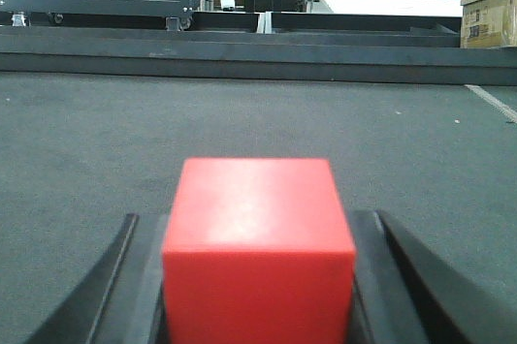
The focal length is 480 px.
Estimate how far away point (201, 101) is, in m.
0.885
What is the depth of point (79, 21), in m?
1.788
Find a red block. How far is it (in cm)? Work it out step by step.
Location: (260, 250)
Endpoints: (163, 260), (354, 260)
Size in pixels = 354 - 163 = 191 px
Real size ≈ 3.3 cm
Distance from the camera = focal length × real size / size in pixels = 480 × 3.3 / 191 = 8.3 cm
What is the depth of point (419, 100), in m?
0.909
